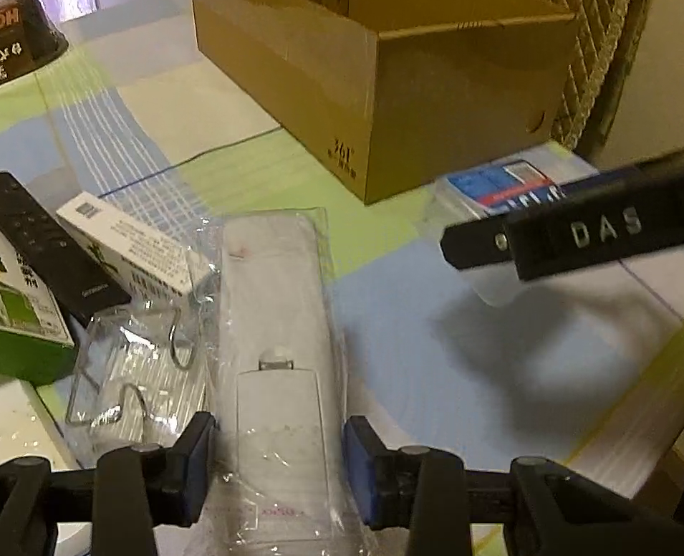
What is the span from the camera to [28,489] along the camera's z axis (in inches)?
2.95

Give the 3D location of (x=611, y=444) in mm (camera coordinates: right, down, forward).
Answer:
(152, 90, 261)

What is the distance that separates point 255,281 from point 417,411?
128 millimetres

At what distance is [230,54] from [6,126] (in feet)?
0.777

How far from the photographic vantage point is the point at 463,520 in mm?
75

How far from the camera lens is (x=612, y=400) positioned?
28.1 centimetres

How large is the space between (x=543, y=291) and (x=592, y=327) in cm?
4.1

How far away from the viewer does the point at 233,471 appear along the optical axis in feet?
0.458

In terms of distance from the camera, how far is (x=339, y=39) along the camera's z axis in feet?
1.045

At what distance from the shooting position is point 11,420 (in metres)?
0.226

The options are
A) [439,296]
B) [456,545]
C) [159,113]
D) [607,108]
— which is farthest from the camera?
[607,108]

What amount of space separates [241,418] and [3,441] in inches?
6.24

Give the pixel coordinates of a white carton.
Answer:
(131, 246)

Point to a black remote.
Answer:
(44, 240)

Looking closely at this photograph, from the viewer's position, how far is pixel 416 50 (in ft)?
1.010

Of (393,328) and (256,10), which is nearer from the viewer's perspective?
(393,328)

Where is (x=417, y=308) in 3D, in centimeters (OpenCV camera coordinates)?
(4.6, 1.8, 31.9)

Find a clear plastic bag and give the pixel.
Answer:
(269, 334)

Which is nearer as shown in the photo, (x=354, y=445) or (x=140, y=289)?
(x=354, y=445)

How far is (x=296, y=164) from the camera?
0.414 meters
